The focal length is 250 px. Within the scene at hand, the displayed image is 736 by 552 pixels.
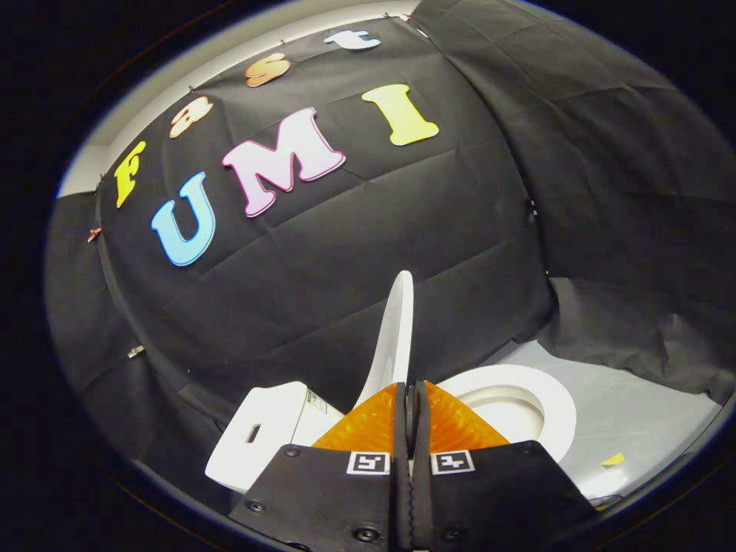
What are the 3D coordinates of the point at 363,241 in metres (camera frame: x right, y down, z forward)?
(-0.013, -0.110, 0.687)

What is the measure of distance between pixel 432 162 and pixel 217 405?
1391 millimetres

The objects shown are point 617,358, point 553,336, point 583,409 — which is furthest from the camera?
point 553,336

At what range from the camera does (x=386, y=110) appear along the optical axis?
61.2 cm

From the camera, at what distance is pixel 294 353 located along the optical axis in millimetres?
762

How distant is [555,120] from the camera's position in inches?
17.75

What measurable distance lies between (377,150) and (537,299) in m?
0.820

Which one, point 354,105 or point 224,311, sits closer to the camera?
point 354,105

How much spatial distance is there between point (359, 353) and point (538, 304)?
2.289 feet

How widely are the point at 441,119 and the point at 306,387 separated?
35.96 inches

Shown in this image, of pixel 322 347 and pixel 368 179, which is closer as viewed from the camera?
pixel 368 179

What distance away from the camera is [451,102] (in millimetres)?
605

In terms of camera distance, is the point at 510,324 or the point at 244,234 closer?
the point at 244,234

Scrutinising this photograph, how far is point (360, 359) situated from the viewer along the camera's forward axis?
0.764m

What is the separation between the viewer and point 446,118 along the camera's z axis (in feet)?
2.030

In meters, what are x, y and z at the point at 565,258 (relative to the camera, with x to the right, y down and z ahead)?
(0.688, -0.081, 0.685)

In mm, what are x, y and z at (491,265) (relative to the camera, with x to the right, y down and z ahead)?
(384, -41, 716)

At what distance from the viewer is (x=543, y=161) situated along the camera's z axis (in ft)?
1.915

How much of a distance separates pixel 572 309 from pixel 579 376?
12.80 inches

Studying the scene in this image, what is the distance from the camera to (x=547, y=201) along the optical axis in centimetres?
65.1

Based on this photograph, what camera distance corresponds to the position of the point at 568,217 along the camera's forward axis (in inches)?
23.77

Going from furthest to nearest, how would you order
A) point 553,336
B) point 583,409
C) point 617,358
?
1. point 553,336
2. point 617,358
3. point 583,409

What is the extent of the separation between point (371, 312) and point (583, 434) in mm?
725
